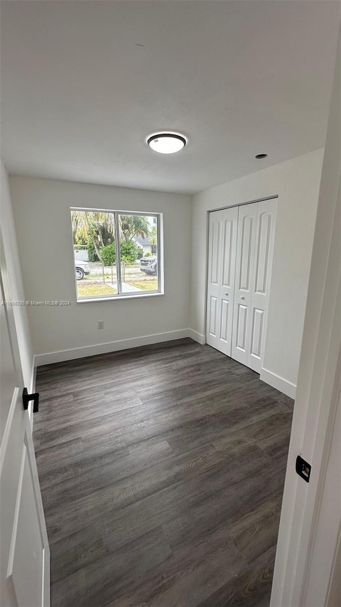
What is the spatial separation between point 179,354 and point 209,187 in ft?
7.83

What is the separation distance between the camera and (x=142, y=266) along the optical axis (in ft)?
12.7

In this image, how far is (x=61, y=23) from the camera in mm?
942

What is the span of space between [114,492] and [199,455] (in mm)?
646

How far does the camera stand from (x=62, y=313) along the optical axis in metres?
3.35

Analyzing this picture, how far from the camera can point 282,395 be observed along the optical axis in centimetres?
265

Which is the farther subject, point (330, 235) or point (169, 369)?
point (169, 369)

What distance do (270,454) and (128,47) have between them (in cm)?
256

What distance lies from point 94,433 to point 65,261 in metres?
2.12

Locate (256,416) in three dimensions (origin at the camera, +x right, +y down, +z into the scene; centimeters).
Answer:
(81, 106, 232)

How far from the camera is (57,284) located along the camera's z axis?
127 inches

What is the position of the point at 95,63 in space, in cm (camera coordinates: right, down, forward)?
(-34, -111, 114)

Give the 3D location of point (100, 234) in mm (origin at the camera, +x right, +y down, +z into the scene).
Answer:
(-977, -969, 3477)

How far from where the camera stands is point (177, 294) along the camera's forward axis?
411 cm

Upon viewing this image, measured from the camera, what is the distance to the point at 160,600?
111 cm

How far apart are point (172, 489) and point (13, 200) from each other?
3.25 metres

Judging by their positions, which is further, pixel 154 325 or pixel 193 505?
pixel 154 325

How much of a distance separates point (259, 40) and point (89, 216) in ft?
9.11

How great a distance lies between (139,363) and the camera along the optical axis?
11.2ft

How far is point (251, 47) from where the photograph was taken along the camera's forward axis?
1048mm

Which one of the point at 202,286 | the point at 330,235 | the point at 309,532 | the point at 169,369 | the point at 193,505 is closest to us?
the point at 330,235

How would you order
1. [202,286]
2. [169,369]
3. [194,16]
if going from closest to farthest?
1. [194,16]
2. [169,369]
3. [202,286]

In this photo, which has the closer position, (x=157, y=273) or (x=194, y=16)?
(x=194, y=16)
